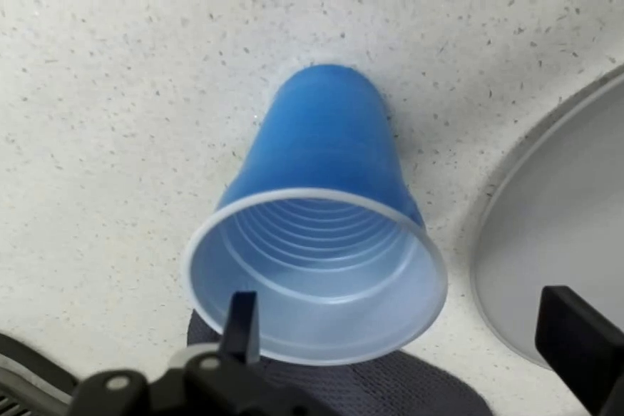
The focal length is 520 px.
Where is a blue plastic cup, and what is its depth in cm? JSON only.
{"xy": [313, 237], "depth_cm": 24.4}
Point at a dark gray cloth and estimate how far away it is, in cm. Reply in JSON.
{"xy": [392, 387], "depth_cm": 38.0}
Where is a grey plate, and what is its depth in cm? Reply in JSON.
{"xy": [617, 220], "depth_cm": 29.1}
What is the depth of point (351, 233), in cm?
24.3
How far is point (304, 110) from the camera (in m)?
0.21
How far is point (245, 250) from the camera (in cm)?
22.6
